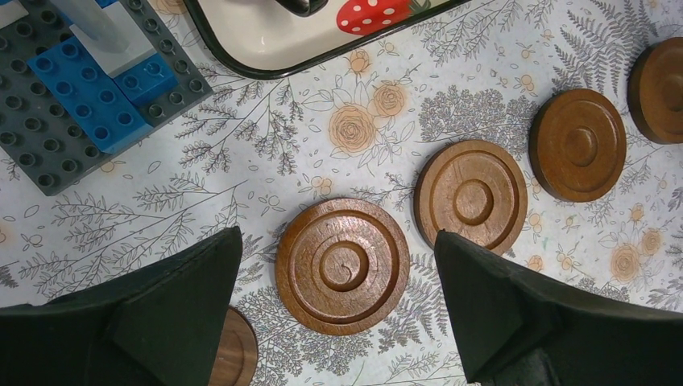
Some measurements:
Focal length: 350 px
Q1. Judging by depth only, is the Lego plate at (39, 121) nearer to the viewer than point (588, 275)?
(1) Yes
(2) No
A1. (1)

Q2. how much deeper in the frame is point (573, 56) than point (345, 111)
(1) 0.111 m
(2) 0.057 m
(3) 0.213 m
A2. (2)

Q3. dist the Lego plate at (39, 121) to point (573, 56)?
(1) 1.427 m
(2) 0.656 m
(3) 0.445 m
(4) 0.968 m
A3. (3)

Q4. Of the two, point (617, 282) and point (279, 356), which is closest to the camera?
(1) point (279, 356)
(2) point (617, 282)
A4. (1)

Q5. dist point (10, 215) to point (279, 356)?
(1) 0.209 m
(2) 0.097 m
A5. (1)

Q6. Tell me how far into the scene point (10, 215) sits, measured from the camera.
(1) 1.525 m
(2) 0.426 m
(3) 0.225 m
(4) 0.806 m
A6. (3)

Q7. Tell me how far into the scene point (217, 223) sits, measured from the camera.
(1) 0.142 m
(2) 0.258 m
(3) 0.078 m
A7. (2)

